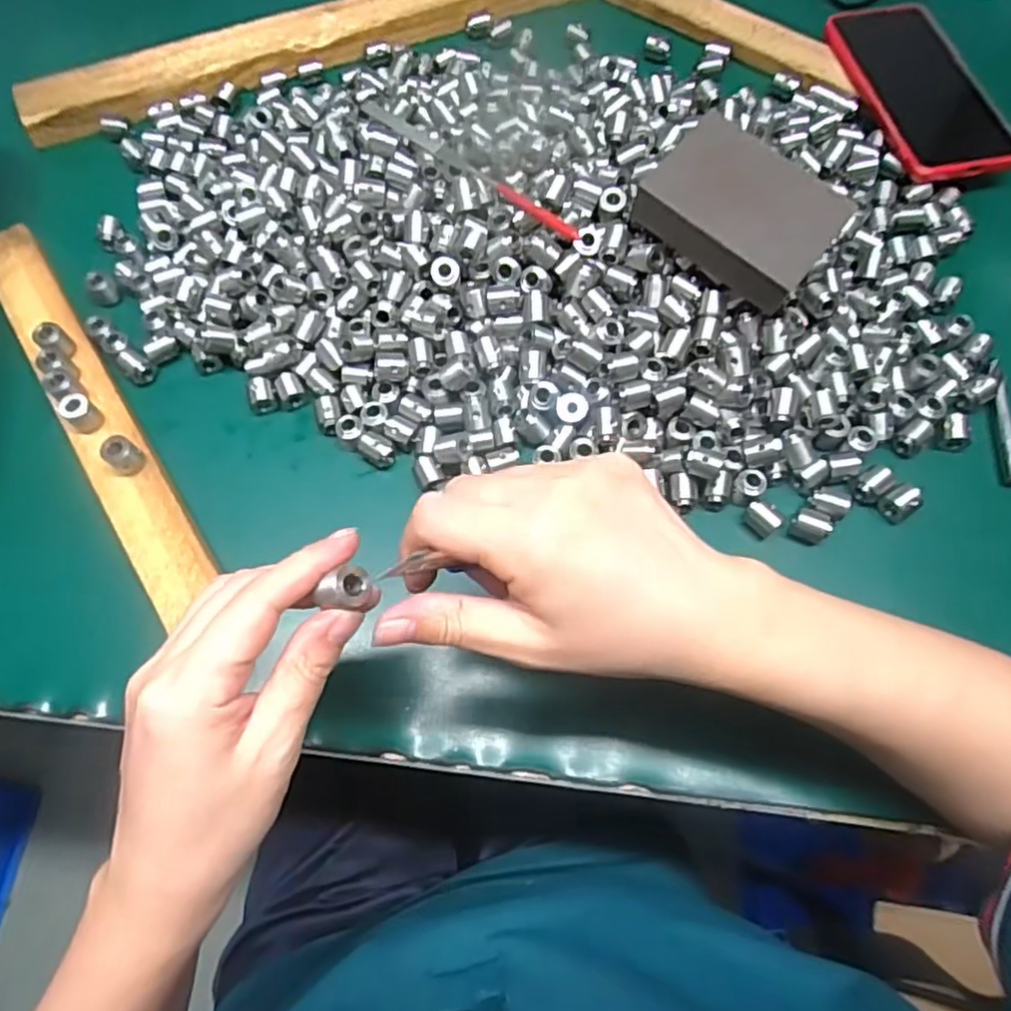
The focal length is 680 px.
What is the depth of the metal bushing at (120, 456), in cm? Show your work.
Endpoints: (106, 439), (140, 472)
True size ≈ 2.5 cm
Size in the image = √((140 - 106)² + (472 - 439)²) = 47 px
Distance = focal length · true size / size in the image = 680 · 2.5 / 47 = 36.2 cm
